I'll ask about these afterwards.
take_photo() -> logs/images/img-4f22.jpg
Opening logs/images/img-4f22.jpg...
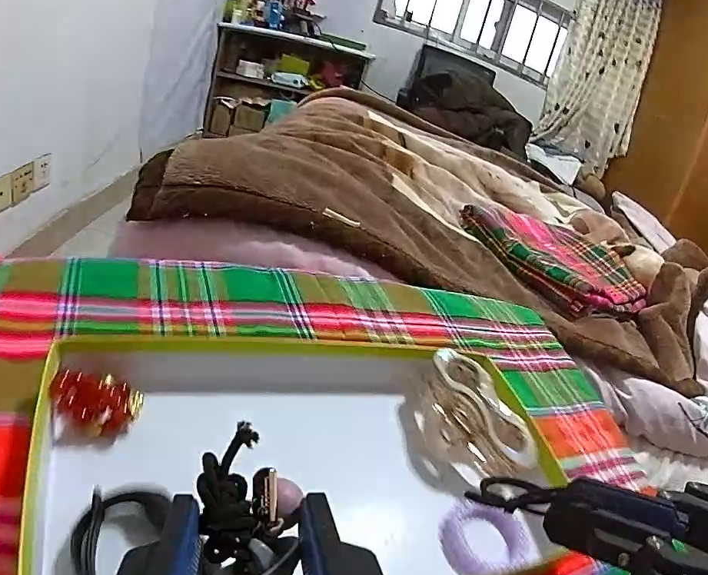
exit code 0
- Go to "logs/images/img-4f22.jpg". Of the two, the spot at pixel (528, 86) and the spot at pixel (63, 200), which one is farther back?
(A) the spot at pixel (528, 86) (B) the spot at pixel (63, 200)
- A
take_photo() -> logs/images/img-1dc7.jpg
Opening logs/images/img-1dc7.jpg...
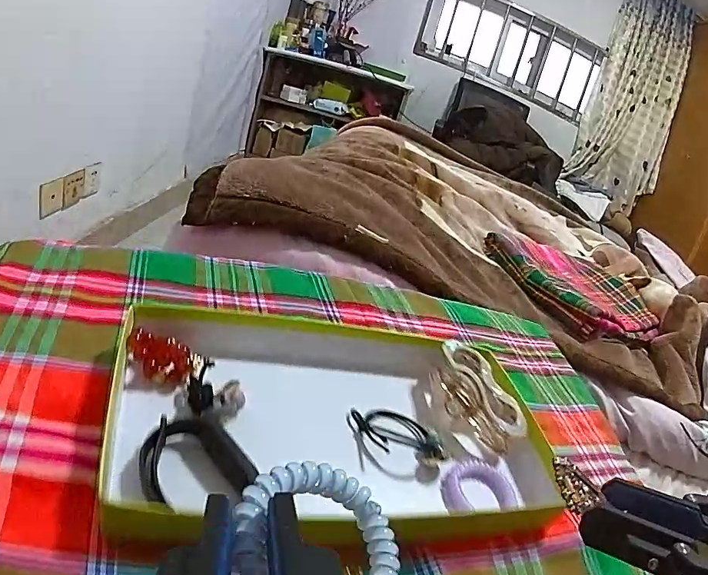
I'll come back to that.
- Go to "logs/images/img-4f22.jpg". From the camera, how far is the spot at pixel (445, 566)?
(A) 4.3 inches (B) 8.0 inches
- B
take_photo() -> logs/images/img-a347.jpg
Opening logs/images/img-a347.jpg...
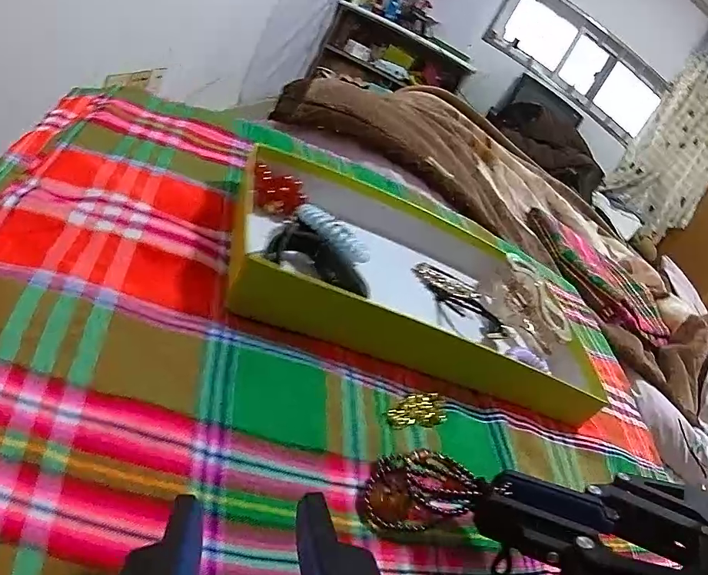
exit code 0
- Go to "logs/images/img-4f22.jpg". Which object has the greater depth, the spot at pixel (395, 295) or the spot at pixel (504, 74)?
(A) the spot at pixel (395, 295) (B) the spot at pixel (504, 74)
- B
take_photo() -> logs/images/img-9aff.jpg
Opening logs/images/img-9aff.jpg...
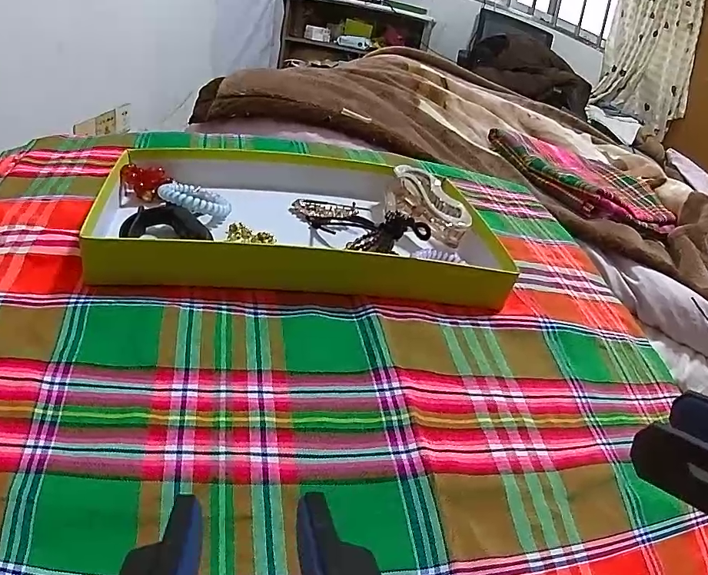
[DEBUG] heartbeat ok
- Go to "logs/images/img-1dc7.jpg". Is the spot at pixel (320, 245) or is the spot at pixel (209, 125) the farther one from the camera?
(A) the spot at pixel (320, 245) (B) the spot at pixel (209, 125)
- B
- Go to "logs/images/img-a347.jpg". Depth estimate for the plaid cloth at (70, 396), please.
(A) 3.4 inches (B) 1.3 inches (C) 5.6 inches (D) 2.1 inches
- C
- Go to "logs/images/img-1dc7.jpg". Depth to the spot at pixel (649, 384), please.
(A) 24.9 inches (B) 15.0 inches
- A
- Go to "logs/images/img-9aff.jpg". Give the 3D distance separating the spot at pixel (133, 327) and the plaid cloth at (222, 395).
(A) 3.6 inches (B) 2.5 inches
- B
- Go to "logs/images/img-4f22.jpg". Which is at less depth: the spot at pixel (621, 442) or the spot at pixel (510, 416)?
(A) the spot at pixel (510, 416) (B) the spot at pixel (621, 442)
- A
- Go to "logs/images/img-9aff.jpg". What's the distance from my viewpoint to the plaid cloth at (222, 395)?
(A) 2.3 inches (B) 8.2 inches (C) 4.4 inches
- B
